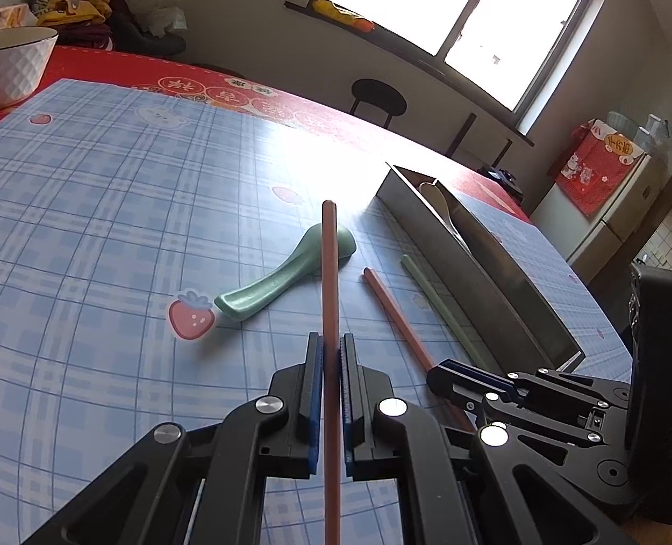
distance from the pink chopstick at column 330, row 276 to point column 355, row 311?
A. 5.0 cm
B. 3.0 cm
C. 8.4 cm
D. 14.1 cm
C. 8.4 cm
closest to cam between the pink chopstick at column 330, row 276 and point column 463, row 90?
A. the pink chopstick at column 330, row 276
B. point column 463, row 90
A. the pink chopstick at column 330, row 276
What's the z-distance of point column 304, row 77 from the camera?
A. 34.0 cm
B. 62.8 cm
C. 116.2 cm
C. 116.2 cm
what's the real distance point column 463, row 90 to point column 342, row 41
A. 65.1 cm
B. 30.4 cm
A. 65.1 cm
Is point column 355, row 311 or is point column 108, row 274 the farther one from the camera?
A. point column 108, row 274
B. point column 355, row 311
B. point column 355, row 311
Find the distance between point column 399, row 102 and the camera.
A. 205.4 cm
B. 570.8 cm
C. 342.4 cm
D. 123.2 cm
D. 123.2 cm
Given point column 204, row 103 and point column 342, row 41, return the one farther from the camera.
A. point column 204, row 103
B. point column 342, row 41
B. point column 342, row 41
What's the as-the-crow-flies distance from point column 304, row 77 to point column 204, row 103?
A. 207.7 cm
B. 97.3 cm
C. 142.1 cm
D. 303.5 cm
B. 97.3 cm
